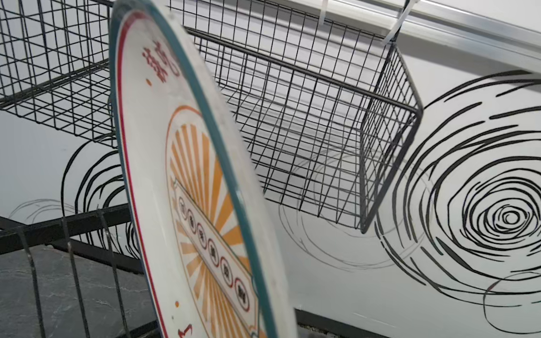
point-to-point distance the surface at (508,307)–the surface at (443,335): 10 cm
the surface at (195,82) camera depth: 8 cm
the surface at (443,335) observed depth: 48 cm
